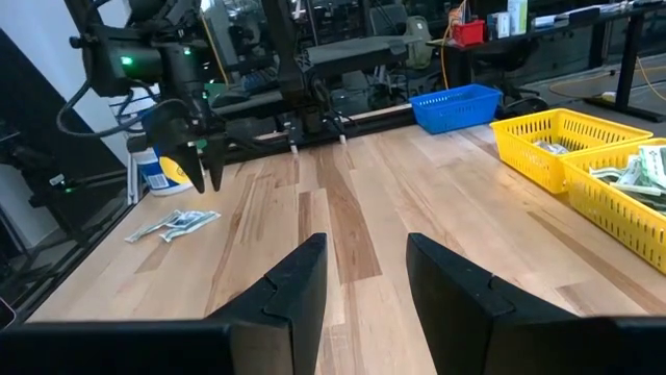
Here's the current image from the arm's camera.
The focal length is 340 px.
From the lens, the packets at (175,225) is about 51.8 cm away.
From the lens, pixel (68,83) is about 187.6 cm away.
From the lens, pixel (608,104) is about 305.2 cm away.
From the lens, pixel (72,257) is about 48.5 cm away.
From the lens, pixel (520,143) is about 43.3 cm away.
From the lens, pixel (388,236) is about 39.4 cm away.
